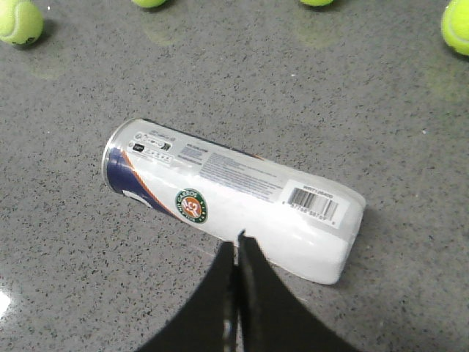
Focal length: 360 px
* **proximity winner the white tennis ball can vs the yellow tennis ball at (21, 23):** the white tennis ball can
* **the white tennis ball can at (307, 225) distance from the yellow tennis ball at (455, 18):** 0.27 m
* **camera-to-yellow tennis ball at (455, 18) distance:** 0.35 m
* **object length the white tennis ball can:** 0.21 m
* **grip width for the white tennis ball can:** 0.07 m
